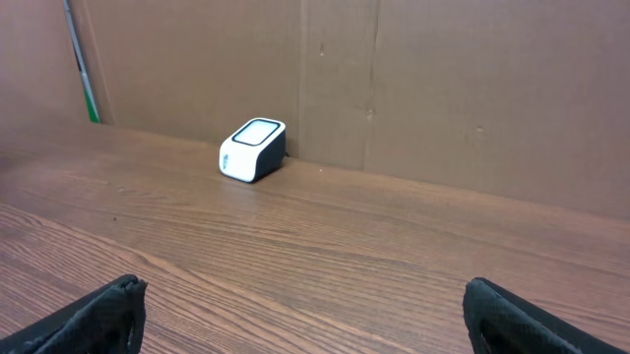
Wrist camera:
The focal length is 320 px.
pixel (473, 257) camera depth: 40.6 cm
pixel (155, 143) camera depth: 77.7 cm
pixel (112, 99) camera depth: 94.4 cm
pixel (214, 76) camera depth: 73.2 cm
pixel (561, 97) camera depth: 47.6 cm
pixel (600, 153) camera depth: 48.1 cm
